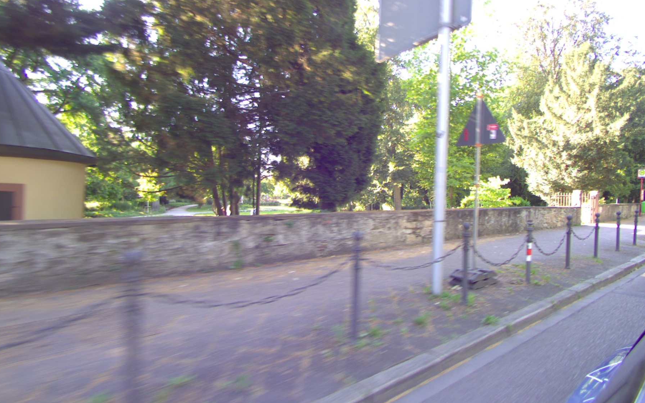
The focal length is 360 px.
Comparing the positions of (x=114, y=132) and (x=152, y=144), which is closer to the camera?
(x=152, y=144)

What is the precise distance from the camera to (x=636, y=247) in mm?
10127

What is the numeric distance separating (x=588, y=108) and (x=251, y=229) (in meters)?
23.0

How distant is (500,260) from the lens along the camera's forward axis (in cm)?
766

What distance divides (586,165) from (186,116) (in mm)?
21506

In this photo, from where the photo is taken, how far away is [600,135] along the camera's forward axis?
19.0 meters

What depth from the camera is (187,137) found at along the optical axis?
7.18 m

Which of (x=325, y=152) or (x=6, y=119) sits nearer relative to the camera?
(x=6, y=119)

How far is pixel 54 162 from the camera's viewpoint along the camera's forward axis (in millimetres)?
8176

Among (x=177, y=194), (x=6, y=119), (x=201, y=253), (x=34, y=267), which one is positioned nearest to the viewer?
(x=34, y=267)

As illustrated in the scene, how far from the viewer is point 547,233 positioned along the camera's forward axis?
1260cm

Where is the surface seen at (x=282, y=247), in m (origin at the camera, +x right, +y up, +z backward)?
(-0.76, -0.83, -6.72)

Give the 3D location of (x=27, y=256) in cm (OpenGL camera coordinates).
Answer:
(-370, -66, -436)

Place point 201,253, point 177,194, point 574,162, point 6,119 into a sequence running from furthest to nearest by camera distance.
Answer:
point 574,162 → point 177,194 → point 6,119 → point 201,253

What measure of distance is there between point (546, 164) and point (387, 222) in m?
21.9

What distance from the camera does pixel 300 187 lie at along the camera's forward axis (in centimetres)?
1373

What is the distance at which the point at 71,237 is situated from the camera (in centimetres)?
467

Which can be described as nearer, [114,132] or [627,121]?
[114,132]

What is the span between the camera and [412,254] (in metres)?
7.69

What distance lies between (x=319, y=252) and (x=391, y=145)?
1219 inches

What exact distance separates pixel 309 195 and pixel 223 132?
6521 mm

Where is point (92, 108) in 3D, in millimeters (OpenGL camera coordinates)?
(-9422, 3679, -14302)

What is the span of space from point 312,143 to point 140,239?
5.92 m
